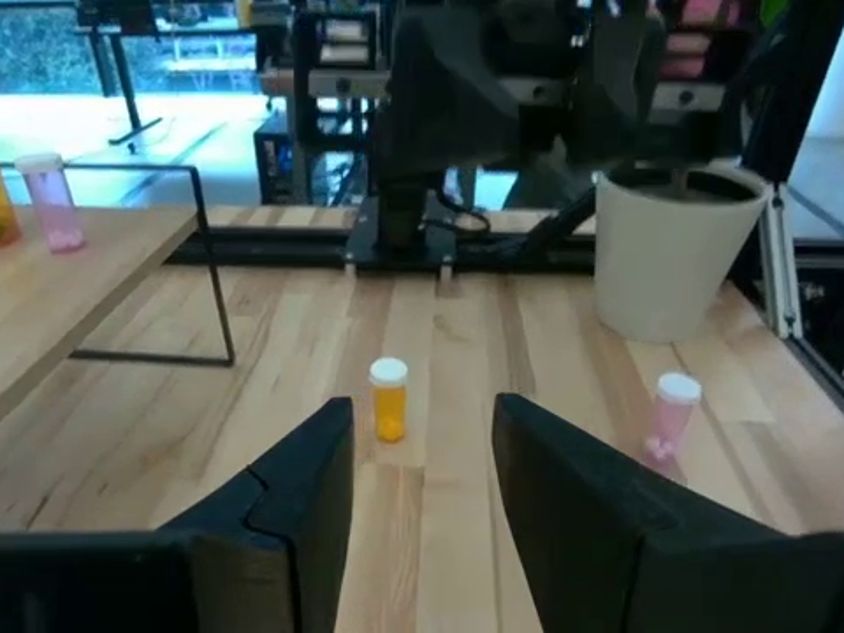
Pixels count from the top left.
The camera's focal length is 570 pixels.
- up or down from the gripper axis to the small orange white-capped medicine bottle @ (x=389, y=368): down
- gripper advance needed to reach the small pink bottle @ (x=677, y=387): 241 millimetres
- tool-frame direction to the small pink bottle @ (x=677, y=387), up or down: down
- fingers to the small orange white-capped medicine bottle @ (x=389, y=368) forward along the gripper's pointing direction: 268 millimetres
